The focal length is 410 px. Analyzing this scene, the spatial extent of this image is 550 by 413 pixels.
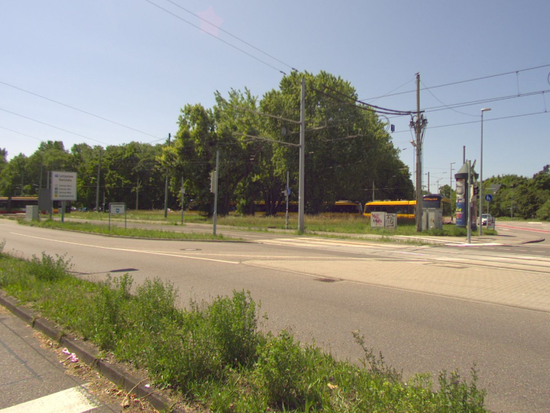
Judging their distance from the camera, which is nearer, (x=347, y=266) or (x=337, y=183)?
(x=347, y=266)

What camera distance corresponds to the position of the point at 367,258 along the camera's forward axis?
46.9 feet

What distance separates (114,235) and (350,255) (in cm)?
1548

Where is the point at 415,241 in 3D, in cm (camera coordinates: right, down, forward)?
(743, 181, 2124)

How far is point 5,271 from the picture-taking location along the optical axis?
29.7ft

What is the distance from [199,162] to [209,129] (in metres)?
4.52

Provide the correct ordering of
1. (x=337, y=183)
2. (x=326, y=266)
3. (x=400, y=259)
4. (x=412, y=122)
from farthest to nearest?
(x=337, y=183) → (x=412, y=122) → (x=400, y=259) → (x=326, y=266)

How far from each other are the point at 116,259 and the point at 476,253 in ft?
46.4

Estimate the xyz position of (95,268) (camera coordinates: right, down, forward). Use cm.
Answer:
(-465, 154, 1074)

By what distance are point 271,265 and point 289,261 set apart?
1424 millimetres

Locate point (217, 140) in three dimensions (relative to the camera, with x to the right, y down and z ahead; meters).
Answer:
(-6.48, -7.17, 45.71)

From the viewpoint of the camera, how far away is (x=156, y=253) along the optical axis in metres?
14.8

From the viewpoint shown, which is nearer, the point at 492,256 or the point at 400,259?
the point at 400,259

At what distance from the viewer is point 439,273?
10648 millimetres

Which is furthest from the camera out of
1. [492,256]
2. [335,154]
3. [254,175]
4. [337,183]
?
[337,183]

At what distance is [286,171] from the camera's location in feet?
160

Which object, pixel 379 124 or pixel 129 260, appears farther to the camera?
pixel 379 124

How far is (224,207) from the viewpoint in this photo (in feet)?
164

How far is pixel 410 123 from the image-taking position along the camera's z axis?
28.1 m

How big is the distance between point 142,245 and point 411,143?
17980mm

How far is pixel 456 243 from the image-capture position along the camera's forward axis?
22246 mm

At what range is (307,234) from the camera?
26698mm

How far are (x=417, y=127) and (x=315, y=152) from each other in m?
20.8
